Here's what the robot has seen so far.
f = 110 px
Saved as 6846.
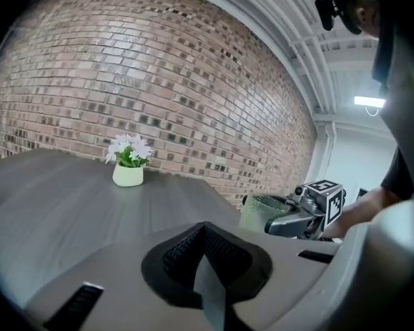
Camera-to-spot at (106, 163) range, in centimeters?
Looks like 48.9 cm.
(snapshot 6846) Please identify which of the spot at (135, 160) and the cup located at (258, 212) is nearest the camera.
The closer one is the cup located at (258, 212).
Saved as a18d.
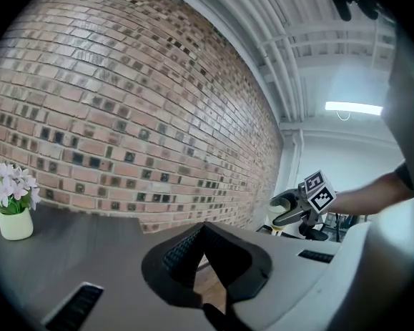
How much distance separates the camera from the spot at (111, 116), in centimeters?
Close to 34.3 cm.
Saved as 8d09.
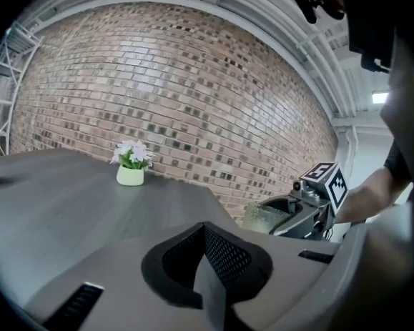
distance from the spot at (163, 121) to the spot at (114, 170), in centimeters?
Roughly 42.7 cm in a straight line.
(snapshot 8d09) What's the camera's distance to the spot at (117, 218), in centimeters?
The depth is 22.8 cm.
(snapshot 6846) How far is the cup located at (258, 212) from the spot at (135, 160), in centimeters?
Around 42.4 cm.
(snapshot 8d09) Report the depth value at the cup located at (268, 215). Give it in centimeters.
14.4 cm, roughly.
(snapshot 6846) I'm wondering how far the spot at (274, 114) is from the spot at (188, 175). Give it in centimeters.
Roughly 113.9 cm.
